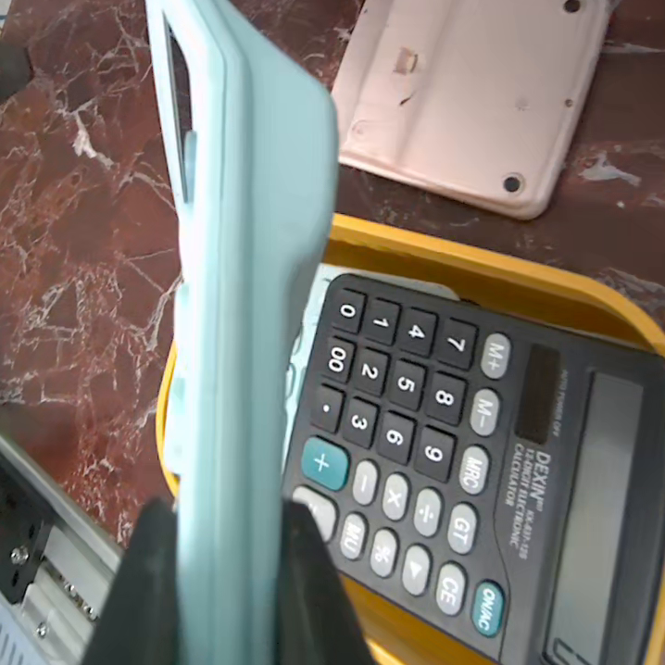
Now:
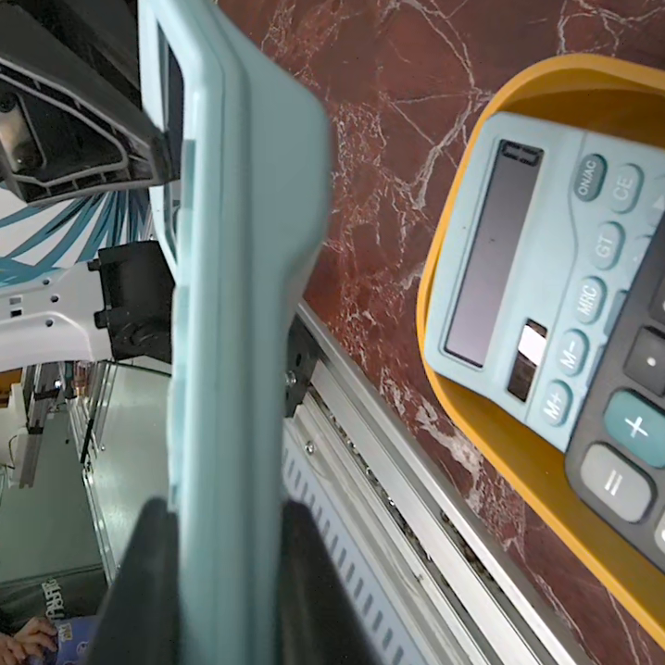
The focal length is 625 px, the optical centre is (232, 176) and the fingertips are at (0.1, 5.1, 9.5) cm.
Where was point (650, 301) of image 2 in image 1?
[322, 365]
